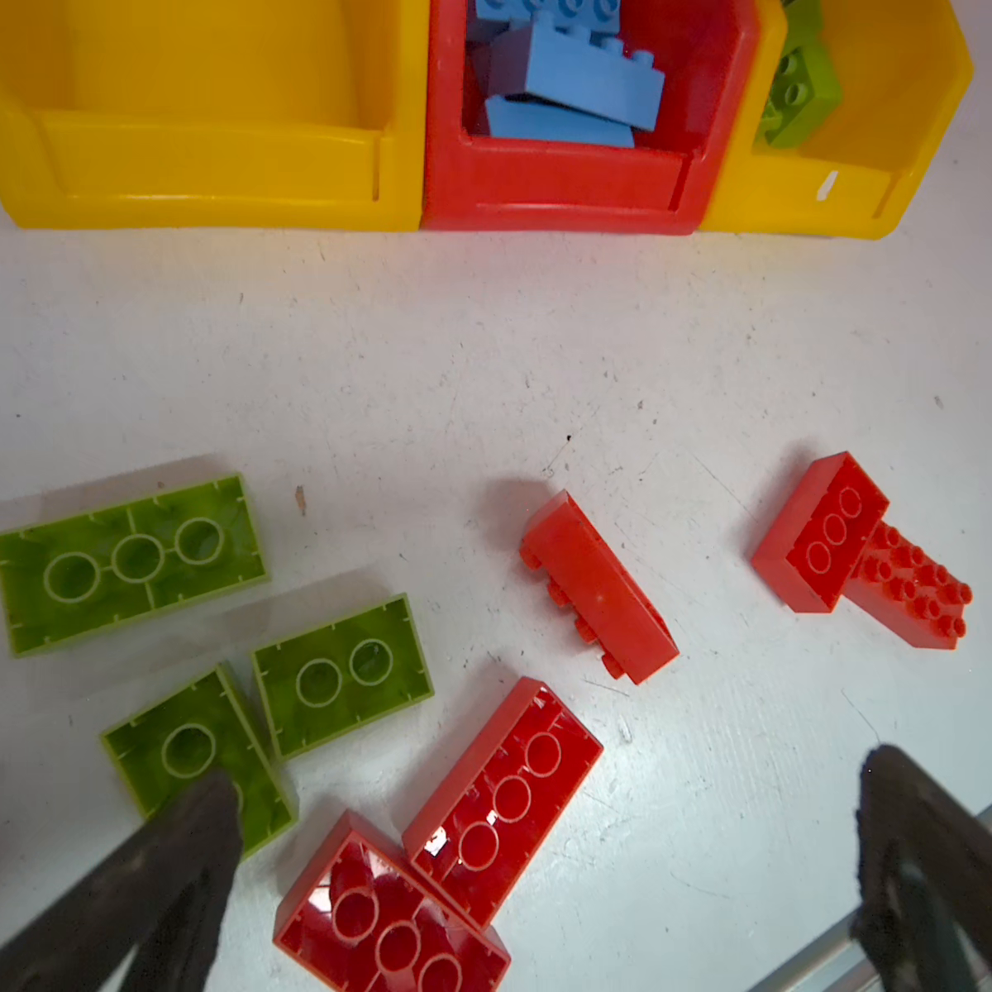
Would denying that the green brick @ (97, 569) is to the right of the red lego @ (565, 546) be a mistake? No
Sweeping the red lego @ (565, 546) away from the green brick @ (97, 569) means moving it which way in the image, right or left? Right
